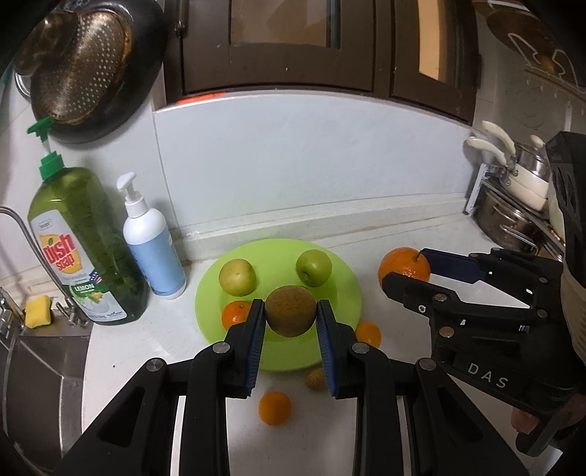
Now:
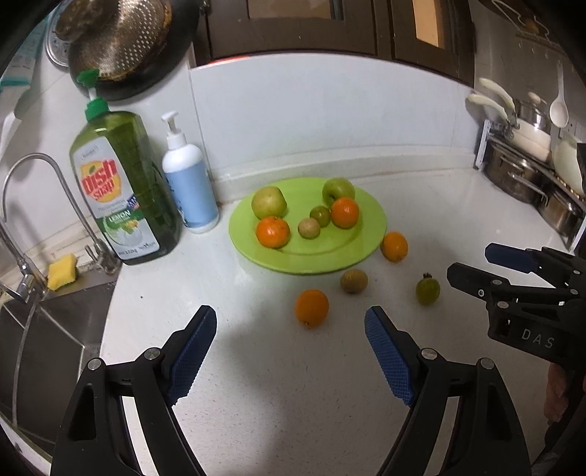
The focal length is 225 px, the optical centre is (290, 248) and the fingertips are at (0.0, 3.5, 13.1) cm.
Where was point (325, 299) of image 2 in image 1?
[288, 402]
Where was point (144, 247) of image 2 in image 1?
[112, 315]
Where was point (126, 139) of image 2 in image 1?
[81, 208]
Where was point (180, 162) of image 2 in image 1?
[141, 232]
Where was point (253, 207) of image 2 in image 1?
[220, 282]
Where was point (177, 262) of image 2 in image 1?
[145, 330]
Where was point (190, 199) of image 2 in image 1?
[154, 269]
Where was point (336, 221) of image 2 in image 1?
[308, 301]
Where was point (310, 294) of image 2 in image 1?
[272, 400]
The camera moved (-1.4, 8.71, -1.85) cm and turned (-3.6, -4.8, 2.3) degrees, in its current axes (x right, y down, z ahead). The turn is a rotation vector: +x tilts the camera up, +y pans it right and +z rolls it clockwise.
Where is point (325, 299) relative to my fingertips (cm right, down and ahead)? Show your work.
Match in image 1: (288, 402)
Lens distortion: too large to triangulate
Depth by eye ≈ 20.4 cm
Right of the camera = (x - centre x) · depth / focal length = (325 - 290) · 20.4 / 225 = 3.2 cm
Down from the camera = (y - centre y) · depth / focal length = (299 - 248) · 20.4 / 225 = 4.6 cm
Offset = (right, down, depth) - fingertips = (3.2, 4.6, 20.4) - (0.0, 3.5, 13.1) = (3.2, 1.1, 7.3) cm
Between the fingers? no
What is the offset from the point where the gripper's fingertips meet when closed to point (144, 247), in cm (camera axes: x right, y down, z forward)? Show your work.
Match in image 1: (112, 315)
Lens distortion: too large to triangulate
Depth by eye ≈ 27.4 cm
Right of the camera ≈ -20.8 cm
Down from the camera ≈ -0.2 cm
Offset = (right, down, depth) - fingertips = (-20.8, -0.2, 27.4) - (0.0, 3.5, 13.1) = (-20.8, -3.7, 14.3) cm
Between the fingers? no
